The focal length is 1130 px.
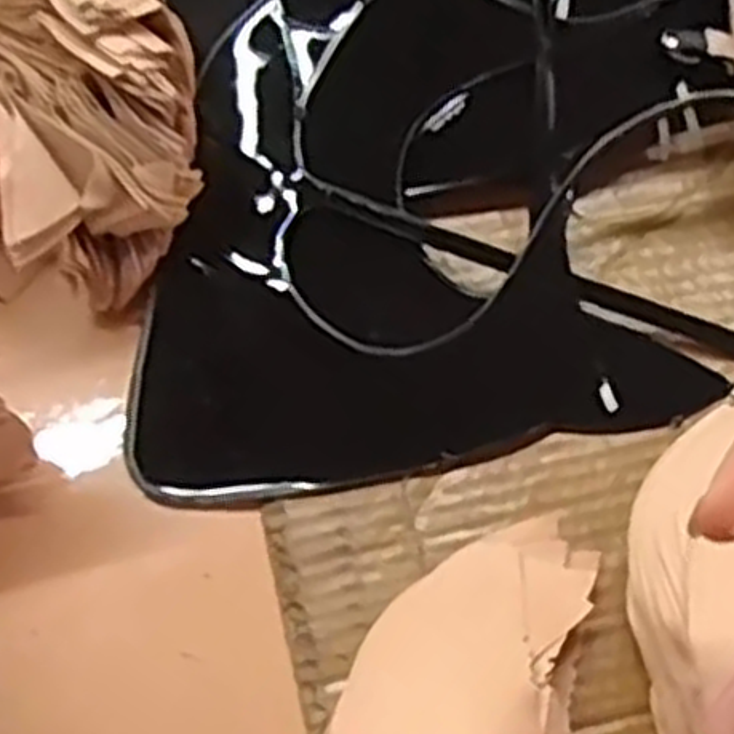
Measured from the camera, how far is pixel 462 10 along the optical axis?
19.38 inches

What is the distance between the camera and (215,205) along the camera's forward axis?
1.862ft

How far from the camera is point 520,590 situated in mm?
409

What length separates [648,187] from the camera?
498 mm

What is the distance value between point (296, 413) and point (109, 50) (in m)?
0.224

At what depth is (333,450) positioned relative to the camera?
2.011 feet

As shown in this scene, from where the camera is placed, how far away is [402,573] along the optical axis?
0.434 m

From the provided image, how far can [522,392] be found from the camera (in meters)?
0.588

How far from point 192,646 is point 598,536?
0.163 m

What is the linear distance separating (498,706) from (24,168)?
0.262 metres

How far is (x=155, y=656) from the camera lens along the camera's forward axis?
42.9 centimetres

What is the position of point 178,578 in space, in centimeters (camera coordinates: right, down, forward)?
(-7.4, 8.4, 44.2)

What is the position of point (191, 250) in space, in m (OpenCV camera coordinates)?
(-0.085, -0.054, 0.572)

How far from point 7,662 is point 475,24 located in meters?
0.318

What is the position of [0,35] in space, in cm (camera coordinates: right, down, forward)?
(-13.8, -12.3, 46.3)

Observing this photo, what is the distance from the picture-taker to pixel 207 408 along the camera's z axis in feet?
1.974

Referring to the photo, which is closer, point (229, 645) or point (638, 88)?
point (229, 645)

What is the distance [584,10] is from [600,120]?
4.3 centimetres
